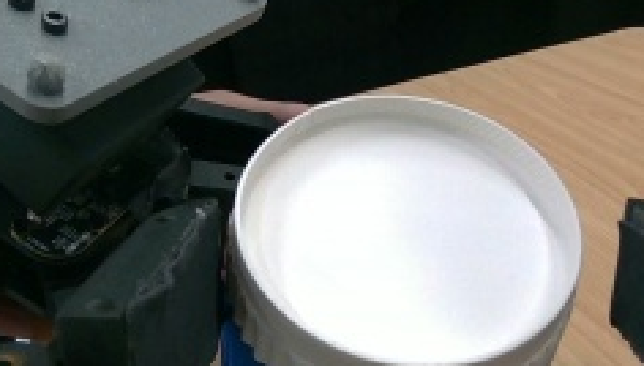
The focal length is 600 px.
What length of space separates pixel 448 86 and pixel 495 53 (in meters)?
0.995

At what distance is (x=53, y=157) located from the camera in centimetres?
12.7

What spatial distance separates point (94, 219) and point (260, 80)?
1.156m

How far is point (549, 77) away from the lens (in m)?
0.520

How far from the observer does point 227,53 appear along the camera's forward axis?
1234 mm

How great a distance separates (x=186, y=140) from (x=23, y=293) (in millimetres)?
62

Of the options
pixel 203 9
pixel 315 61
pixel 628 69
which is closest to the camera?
pixel 203 9

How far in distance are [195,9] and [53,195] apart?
0.162 ft

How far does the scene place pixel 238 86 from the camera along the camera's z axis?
1.270 m

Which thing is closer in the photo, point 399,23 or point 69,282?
point 69,282

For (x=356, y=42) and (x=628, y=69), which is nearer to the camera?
(x=628, y=69)

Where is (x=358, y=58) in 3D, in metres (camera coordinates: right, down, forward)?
(0.084, -0.275, 1.322)

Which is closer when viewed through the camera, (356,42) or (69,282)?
(69,282)

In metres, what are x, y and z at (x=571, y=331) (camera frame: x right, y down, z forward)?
(0.113, 0.067, 0.258)

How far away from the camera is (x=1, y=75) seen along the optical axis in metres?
0.100

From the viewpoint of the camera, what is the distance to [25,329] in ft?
0.475

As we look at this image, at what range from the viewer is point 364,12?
50.27 inches

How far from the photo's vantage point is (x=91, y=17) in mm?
113

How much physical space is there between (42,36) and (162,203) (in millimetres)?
60

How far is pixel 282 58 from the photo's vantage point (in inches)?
50.04

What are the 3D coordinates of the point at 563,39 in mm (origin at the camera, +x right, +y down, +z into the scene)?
(612, -363, 1466)

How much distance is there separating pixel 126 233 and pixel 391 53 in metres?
1.247

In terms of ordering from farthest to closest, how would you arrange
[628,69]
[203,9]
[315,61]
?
[315,61]
[628,69]
[203,9]
